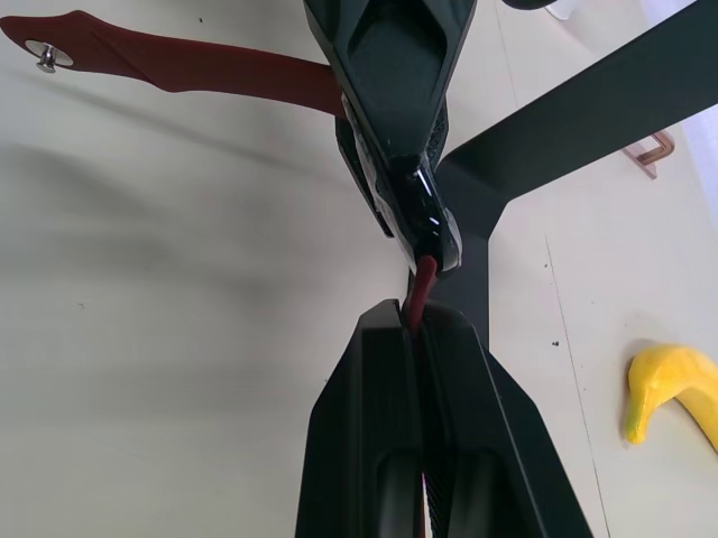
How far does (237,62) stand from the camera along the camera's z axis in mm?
92

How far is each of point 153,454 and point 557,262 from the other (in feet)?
0.833

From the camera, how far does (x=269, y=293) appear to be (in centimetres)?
15.8

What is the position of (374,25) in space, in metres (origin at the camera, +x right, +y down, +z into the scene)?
(0.002, -0.037, 0.067)

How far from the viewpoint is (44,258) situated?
120mm

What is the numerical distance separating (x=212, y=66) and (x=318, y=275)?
0.299 feet

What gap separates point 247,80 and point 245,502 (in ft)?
0.388

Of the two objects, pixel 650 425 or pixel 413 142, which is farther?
pixel 650 425

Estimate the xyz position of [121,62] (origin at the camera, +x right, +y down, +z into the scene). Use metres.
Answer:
(-0.057, -0.049, 0.103)

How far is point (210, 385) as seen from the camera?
5.36 inches

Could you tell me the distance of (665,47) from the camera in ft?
0.473

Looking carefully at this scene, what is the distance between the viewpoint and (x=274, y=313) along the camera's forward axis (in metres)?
0.156

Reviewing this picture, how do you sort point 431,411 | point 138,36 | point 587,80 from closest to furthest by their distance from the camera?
1. point 431,411
2. point 138,36
3. point 587,80

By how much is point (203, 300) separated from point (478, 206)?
0.491 ft

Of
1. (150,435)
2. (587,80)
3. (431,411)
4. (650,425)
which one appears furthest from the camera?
(650,425)

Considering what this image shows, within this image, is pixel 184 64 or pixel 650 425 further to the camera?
pixel 650 425

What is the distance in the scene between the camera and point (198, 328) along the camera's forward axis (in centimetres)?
13.9

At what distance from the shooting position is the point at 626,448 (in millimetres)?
269

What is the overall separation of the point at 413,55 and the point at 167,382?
11.2 centimetres

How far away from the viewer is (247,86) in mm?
98

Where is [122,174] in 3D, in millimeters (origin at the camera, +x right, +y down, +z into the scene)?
(-76, -30, 140)

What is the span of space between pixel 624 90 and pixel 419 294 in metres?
0.144

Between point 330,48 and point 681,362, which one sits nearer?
point 330,48
